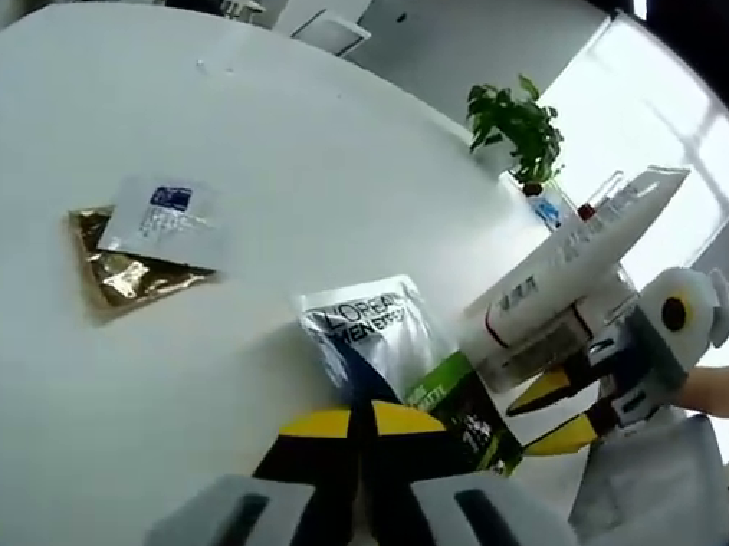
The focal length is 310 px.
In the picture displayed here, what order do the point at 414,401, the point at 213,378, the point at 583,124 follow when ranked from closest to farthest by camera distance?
the point at 213,378 → the point at 414,401 → the point at 583,124

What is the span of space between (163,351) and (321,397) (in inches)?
2.74

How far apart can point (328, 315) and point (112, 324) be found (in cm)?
9.7

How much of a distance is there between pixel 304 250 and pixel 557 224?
1.242m

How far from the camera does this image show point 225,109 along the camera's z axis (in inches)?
9.11

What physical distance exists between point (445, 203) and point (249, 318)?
1.030ft

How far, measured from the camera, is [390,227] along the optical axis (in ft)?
0.829

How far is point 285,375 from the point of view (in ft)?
0.401

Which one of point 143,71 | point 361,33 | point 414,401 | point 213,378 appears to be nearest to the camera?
point 213,378

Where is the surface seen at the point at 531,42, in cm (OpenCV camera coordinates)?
(143.4, -192.2, 170.7)

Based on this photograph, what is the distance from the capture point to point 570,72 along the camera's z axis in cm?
160.8

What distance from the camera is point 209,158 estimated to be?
0.179m

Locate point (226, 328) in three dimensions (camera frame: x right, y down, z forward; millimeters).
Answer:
(-59, 24, 120)

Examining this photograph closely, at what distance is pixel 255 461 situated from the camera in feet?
0.300

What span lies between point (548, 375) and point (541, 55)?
275.4 centimetres

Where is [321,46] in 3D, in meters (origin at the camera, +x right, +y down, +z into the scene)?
(-0.169, -0.924, 0.981)

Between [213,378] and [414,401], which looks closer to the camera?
[213,378]

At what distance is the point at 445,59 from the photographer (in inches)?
88.22

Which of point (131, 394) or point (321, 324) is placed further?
point (321, 324)

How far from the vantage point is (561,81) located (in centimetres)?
168.2

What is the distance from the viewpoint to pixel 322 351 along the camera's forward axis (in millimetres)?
131

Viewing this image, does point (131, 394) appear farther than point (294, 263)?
No

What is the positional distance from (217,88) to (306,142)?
0.408ft
